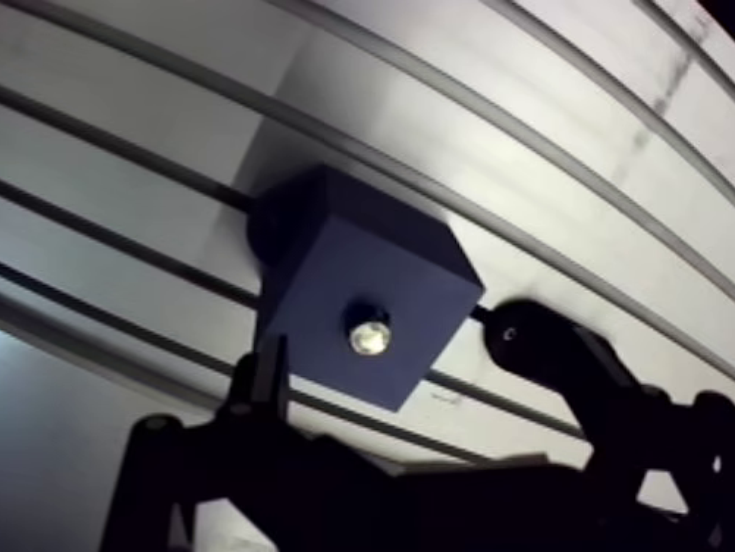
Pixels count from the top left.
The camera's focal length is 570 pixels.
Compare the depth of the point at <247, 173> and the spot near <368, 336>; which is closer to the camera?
The spot near <368, 336>
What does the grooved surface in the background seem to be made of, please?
Metal, it seems.
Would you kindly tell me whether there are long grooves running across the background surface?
Yes, there are.
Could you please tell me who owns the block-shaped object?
The photo can't show that.
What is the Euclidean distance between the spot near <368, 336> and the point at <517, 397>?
6.7 in
